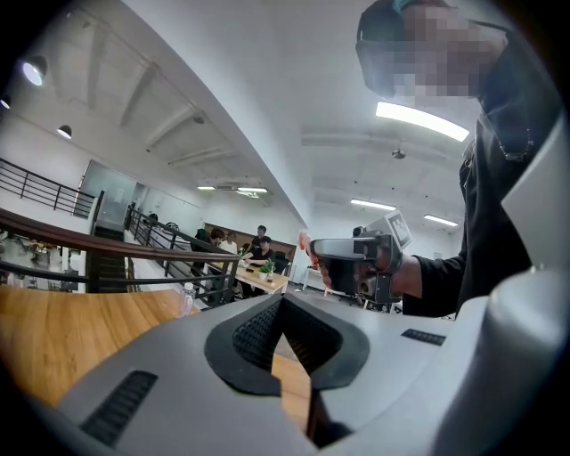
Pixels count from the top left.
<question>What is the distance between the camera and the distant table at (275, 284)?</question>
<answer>The depth is 1.25 m.</answer>
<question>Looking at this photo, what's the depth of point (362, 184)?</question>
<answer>2.53 m, roughly.</answer>
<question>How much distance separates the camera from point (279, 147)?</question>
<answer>Its depth is about 1.35 m.</answer>
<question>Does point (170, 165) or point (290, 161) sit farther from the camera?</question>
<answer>Point (170, 165) is more distant.</answer>
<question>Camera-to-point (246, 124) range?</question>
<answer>Approximately 0.83 m.</answer>
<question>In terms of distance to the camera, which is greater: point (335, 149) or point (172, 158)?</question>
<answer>Point (172, 158) is the farther one.</answer>
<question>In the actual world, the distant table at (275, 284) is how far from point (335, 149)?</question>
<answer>Straight line: 2.20 m.</answer>
